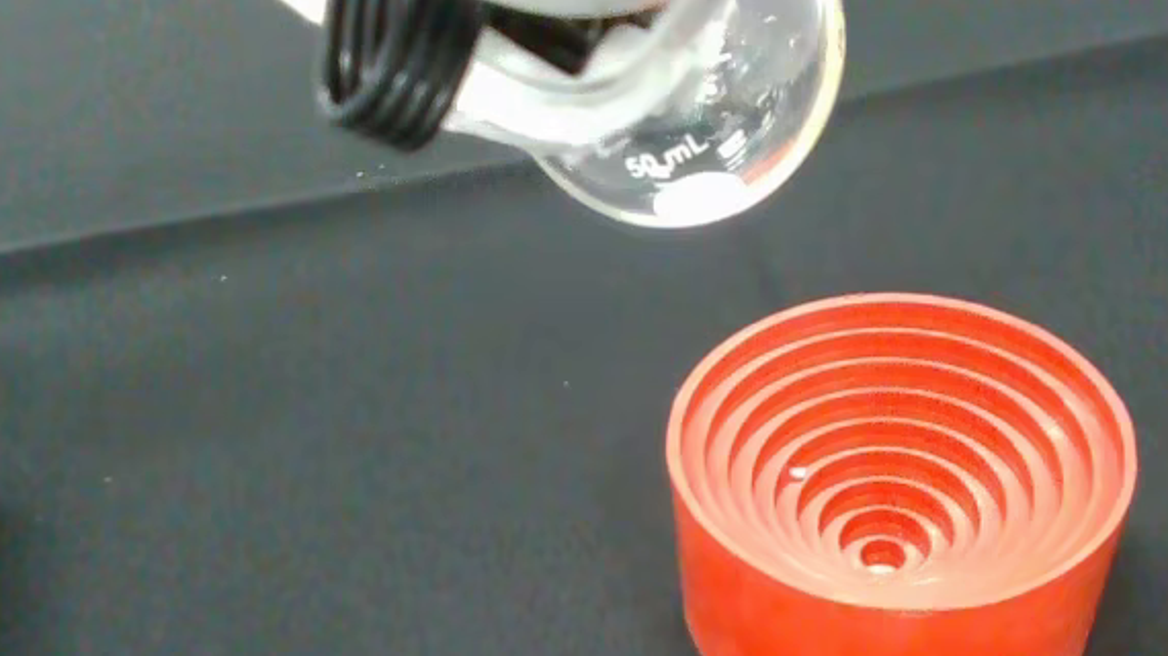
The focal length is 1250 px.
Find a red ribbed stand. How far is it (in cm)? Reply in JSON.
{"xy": [902, 468], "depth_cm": 29.2}
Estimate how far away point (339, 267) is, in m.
0.405
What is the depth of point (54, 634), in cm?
31.0
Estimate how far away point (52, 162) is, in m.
0.466
